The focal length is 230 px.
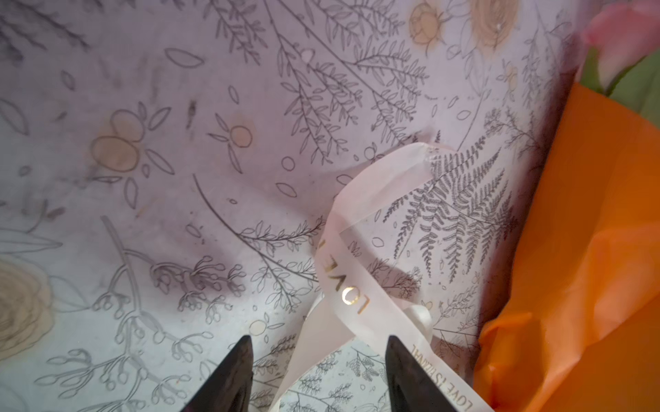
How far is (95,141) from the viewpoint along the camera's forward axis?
0.076 meters

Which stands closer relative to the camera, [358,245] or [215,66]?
[215,66]

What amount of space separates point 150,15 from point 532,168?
26.5 centimetres

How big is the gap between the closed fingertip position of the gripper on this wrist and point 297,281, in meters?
0.037

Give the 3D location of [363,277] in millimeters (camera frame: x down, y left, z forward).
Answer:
(27, -21, 110)

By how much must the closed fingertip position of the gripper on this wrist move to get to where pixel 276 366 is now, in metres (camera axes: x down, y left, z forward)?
(0.031, 0.024, 0.040)

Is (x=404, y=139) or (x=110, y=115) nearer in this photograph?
(x=110, y=115)

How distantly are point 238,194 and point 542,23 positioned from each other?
0.220m

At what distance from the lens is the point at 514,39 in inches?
5.73

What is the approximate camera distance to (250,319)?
118 mm

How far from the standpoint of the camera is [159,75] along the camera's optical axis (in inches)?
3.10

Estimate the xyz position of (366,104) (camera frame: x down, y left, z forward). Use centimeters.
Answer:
(-5.2, -2.3, 11.4)

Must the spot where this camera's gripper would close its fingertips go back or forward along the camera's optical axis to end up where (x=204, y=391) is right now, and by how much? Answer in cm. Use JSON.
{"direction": "back", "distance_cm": 2.9}

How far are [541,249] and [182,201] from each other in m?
0.230

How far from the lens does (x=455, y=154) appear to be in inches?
5.94

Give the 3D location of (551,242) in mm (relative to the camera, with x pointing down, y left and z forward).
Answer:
(17, -162, 160)

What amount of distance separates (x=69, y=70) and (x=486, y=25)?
0.638 feet

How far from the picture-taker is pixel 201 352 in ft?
0.367

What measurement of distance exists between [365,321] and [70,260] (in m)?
0.122

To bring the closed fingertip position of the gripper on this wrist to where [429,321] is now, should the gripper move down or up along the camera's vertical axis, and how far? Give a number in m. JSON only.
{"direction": "down", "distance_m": 0.019}

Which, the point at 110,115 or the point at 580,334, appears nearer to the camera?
the point at 110,115

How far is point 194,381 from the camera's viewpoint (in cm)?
11.4

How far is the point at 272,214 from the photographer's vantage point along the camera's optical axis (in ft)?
0.356

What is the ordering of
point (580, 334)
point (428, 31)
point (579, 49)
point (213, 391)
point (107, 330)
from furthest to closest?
point (579, 49), point (580, 334), point (428, 31), point (107, 330), point (213, 391)

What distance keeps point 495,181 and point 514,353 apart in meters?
0.131

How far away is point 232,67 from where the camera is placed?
87mm

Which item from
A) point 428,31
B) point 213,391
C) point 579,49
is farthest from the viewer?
point 579,49
